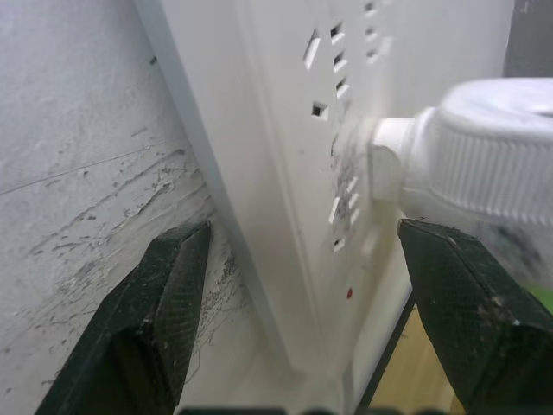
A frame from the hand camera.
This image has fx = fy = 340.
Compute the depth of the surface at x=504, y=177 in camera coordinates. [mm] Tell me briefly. The surface at x=504, y=177 has a depth from the camera of 83 millimeters.
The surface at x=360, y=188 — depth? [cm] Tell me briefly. From the lens, the surface at x=360, y=188 is about 12.3 centimeters away.
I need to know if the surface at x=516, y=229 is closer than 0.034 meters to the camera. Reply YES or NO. NO
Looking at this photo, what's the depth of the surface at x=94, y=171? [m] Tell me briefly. From the viewpoint of this photo, the surface at x=94, y=171 is 0.079 meters away.
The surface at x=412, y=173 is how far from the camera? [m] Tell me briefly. The distance between the lens and the surface at x=412, y=173 is 0.107 meters.
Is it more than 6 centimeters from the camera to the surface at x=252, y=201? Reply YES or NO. YES
